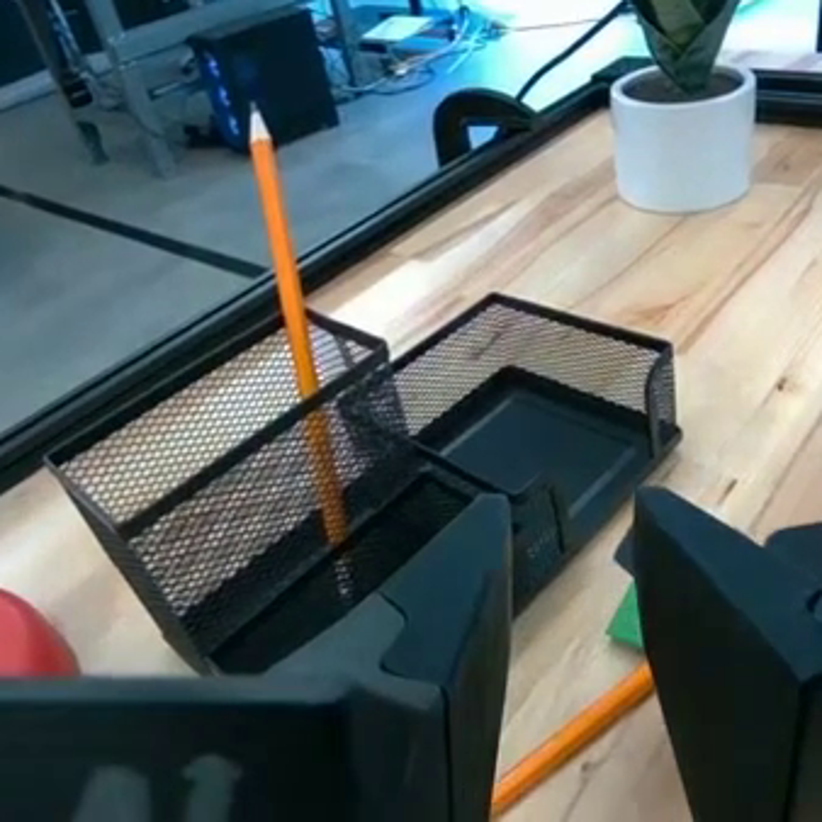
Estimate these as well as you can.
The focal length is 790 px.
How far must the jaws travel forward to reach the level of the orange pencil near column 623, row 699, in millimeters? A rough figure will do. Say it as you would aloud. One hundred thirteen millimetres.
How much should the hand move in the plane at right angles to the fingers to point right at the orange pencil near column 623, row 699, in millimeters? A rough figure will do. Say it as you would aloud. Twenty-eight millimetres right and one hundred twenty-nine millimetres down.
